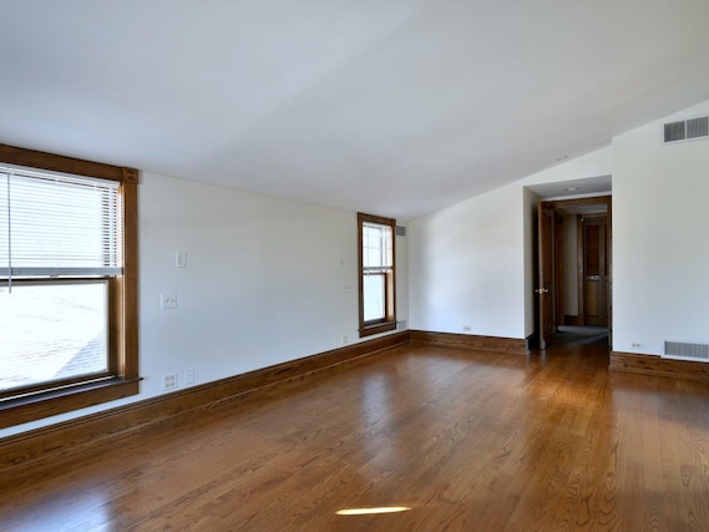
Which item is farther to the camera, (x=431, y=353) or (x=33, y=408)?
(x=431, y=353)

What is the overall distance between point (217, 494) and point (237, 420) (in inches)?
44.5

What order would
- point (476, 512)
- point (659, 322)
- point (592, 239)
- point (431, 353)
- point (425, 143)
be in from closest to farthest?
point (476, 512) < point (425, 143) < point (659, 322) < point (431, 353) < point (592, 239)

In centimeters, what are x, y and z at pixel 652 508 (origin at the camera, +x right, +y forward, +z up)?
(149, 201, -121)

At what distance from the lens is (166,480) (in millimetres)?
2389

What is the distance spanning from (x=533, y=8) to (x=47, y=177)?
3.18m

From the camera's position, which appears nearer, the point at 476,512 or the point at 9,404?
the point at 476,512

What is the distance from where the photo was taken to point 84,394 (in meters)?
2.84

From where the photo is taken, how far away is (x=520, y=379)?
4399 millimetres

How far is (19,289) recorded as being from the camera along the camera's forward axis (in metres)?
2.66

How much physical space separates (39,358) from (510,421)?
341 centimetres

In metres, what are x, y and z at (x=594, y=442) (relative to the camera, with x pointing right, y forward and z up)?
(1.66, 2.77, -1.22)

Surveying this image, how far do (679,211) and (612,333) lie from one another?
5.11 feet

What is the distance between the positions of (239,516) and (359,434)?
3.80 ft

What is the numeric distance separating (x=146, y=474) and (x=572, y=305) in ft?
27.8

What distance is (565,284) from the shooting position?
8.62m

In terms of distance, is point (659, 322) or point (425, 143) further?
point (659, 322)

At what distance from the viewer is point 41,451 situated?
8.65ft

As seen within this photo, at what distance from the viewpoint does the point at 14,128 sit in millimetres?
2379

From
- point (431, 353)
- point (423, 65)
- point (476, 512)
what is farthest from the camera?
point (431, 353)

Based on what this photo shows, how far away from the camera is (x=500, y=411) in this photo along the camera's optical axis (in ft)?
11.2

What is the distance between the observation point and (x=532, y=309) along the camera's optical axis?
615 centimetres

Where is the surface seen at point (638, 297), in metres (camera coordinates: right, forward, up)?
(3.29, 4.65, -0.36)
